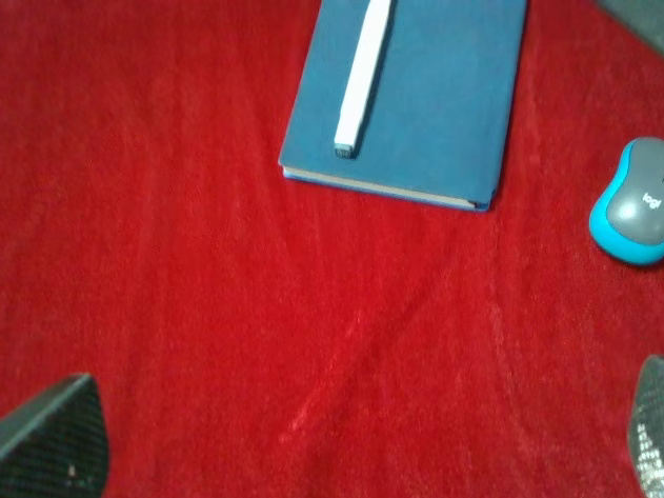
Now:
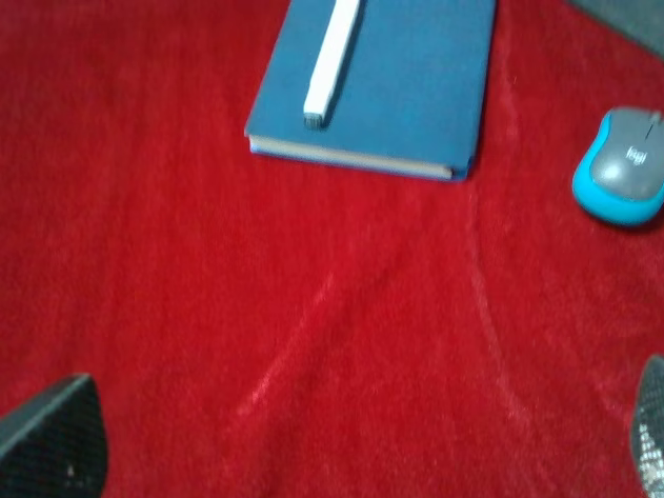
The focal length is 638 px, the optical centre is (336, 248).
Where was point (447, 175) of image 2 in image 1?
[470, 206]
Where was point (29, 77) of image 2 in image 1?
[65, 91]
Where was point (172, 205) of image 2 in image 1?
[211, 234]
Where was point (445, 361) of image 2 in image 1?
[463, 395]
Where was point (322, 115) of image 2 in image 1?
[352, 146]
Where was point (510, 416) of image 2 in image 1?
[520, 449]
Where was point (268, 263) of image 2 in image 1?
[303, 295]
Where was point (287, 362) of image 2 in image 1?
[322, 393]
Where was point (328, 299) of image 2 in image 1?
[358, 332]
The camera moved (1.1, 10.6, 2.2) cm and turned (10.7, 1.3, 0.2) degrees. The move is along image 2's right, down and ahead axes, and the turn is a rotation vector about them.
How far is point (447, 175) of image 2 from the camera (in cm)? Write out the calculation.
In image 1: (470, 206)
Lens distortion: small
Corrected for the turn = (470, 206) rotated by (-10.7, -1.3, -0.2) degrees = (456, 325)
Disparity in y = 325 - 175 = 150 px
Pixels from centre = 325 - 248 = 77 px
Depth = (focal length · move down - pixels from centre · move ahead) / disparity = (638 · 10.6 - 77 · 2.2) / 150 = (6762.8 - 169.4) / 150 = 6593.4 / 150 = 44.0 cm
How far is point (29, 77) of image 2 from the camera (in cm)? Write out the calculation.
In image 1: (65, 91)
Lens distortion: small
Corrected for the turn = (65, 91) rotated by (-10.7, -1.3, -0.2) degrees = (55, 213)
Disparity in y = 213 - 77 = 136 px
Pixels from centre = 213 - 248 = -35 px
Depth = (focal length · move down - pixels from centre · move ahead) / disparity = (638 · 10.6 - (-35) · 2.2) / 136 = (6762.8 - (-77)) / 136 = 6839.8 / 136 = 50.3 cm
